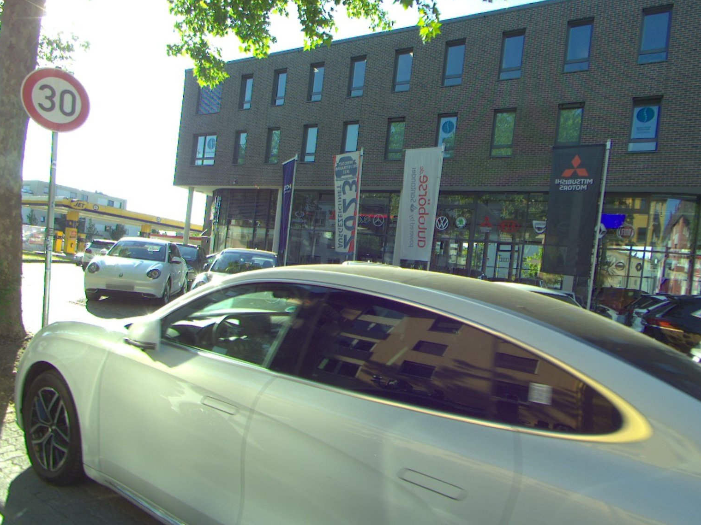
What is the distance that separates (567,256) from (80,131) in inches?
533

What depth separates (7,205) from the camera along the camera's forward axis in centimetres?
499

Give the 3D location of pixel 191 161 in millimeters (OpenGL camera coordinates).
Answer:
(-10187, 6254, -29074)

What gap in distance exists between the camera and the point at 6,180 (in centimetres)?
491

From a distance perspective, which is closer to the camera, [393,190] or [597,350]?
[597,350]

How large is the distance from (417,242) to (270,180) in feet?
38.3

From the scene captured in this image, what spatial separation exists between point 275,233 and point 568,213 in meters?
15.6

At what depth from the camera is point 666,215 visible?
20514mm

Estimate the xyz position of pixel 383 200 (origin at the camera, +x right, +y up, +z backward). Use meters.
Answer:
(1.91, 3.45, -26.47)

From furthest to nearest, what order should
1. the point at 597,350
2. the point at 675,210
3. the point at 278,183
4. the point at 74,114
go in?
1. the point at 278,183
2. the point at 675,210
3. the point at 74,114
4. the point at 597,350

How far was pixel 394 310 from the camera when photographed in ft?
6.12

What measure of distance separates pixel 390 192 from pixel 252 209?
8.96 meters

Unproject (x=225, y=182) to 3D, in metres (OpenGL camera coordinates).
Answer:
(-7.53, 4.62, -27.33)

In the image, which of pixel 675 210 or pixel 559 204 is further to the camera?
pixel 675 210

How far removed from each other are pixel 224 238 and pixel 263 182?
27.9 feet

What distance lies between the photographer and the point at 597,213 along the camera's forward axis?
46.6 feet

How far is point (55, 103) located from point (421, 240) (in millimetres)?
13649

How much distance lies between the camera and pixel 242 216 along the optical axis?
27.4m

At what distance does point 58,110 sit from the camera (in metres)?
4.48

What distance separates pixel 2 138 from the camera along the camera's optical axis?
495 centimetres

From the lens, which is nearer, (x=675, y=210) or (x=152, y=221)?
(x=675, y=210)

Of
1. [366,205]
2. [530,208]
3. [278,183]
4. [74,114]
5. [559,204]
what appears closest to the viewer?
[74,114]

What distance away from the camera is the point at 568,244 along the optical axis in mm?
14298
